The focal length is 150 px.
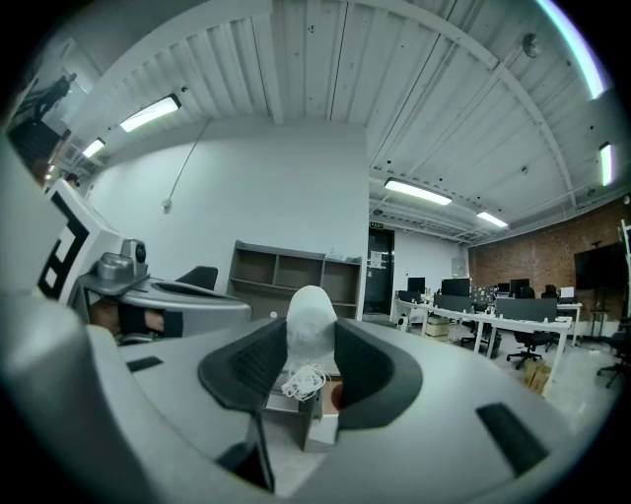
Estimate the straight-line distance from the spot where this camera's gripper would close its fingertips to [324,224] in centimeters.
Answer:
106.8

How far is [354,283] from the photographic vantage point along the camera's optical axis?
1045mm

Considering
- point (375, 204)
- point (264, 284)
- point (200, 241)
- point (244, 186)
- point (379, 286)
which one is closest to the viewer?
point (264, 284)

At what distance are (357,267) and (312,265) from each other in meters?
0.33

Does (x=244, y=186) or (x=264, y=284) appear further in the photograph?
(x=244, y=186)

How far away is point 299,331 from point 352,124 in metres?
2.05

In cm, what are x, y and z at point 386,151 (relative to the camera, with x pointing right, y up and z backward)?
(101.0, 134.4, -172.4)

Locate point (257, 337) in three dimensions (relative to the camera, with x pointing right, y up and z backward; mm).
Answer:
(-29, -46, -67)

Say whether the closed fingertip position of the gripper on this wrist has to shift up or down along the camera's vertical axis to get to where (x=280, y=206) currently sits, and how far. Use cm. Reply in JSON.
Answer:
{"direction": "up", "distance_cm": 38.7}

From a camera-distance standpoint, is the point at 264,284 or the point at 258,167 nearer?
the point at 264,284

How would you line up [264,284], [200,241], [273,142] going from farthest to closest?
[273,142], [200,241], [264,284]

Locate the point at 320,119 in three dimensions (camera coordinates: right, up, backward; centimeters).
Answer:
(7.7, 148.5, -139.8)

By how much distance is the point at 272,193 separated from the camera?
1171 millimetres

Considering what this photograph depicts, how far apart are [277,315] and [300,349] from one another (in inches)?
40.91

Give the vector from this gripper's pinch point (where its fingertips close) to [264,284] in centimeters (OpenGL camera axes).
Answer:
(-31.6, -19.2, -81.7)

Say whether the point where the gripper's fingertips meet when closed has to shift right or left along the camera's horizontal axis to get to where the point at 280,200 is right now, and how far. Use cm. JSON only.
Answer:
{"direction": "left", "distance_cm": 26.9}

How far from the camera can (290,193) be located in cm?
118.0

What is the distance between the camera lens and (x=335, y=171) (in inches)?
49.26

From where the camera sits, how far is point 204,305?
0.09m

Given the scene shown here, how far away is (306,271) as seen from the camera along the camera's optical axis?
3.536 ft

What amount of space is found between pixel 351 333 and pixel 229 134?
2.05m

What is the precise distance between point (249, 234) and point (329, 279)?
0.70 meters

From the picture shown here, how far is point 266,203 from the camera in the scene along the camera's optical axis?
45.31 inches

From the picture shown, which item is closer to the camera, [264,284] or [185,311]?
[185,311]

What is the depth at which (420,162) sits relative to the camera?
1528 millimetres

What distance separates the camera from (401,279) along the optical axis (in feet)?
12.11

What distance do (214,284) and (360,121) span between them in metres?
2.19
